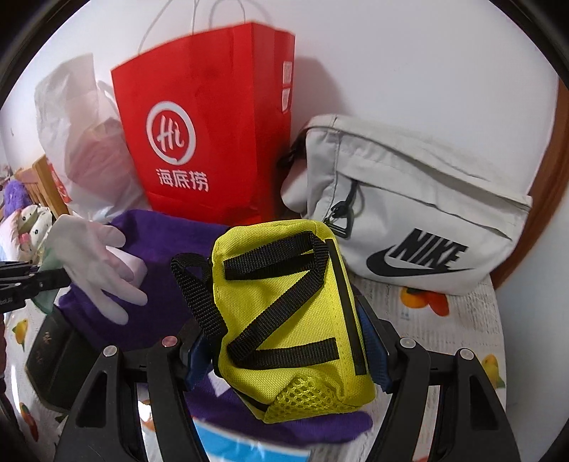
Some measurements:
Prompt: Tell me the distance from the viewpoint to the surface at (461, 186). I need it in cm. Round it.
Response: Roughly 18 cm.

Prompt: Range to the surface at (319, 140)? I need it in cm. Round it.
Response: I'd say 21 cm.

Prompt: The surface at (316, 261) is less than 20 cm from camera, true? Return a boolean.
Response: True

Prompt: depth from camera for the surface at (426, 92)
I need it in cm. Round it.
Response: Approximately 21 cm.

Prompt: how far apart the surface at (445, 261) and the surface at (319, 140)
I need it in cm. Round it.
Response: About 20 cm apart.

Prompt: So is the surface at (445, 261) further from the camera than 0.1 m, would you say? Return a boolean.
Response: True

